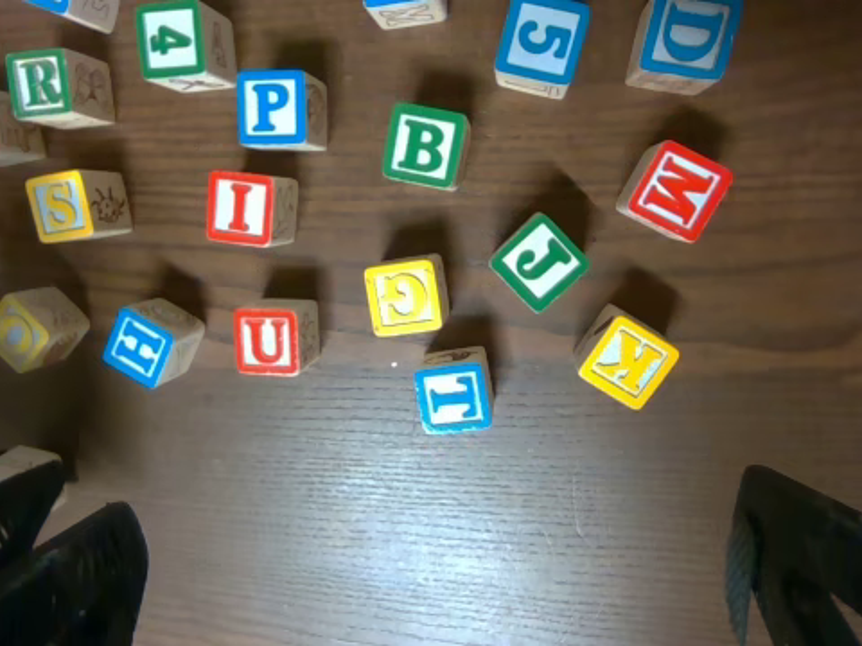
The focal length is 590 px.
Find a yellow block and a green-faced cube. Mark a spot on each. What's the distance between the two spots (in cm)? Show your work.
Yellow block: at (629, 361), depth ≈ 23.7 cm
Green-faced cube: at (537, 261), depth ≈ 23.7 cm
Difference across the image ≈ 5.6 cm
Depth difference = 23.7 - 23.7 = 0.0 cm
Straight-line distance = √(difference across the image² + depth difference²) = √(5.6² + 0.0²) = 5.6 cm
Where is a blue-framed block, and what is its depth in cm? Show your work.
Position in the image: (550, 38)
Edges: (506, 29), (582, 48)
Span in the image = √((582 - 506)² + (48 - 29)²) = 78 px
Actual span ≈ 3.0 cm
Distance = focal length × actual span / span in the image = 590 × 3.0 / 78 = 22.7 cm
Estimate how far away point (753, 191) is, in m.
0.25
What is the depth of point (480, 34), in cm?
25.2
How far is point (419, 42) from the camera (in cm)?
25.7
